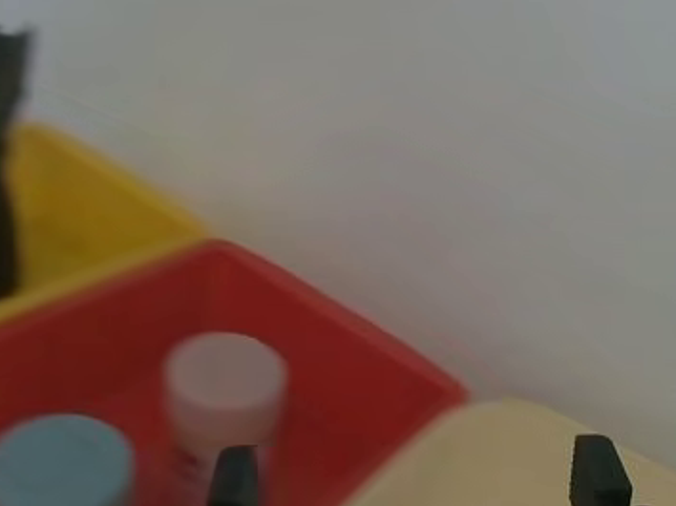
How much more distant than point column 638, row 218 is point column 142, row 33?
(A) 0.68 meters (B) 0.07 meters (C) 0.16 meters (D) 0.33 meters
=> (C) 0.16 meters
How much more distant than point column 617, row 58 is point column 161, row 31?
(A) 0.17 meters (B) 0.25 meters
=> (A) 0.17 meters
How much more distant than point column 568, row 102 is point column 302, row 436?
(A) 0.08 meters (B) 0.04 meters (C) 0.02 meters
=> (A) 0.08 meters
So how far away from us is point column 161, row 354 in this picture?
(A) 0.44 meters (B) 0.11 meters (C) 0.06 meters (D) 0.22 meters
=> (A) 0.44 meters
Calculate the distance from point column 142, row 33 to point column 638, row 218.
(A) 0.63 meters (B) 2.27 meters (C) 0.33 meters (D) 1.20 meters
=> (C) 0.33 meters
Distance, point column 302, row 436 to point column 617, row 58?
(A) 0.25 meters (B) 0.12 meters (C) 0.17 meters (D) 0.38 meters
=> (A) 0.25 meters
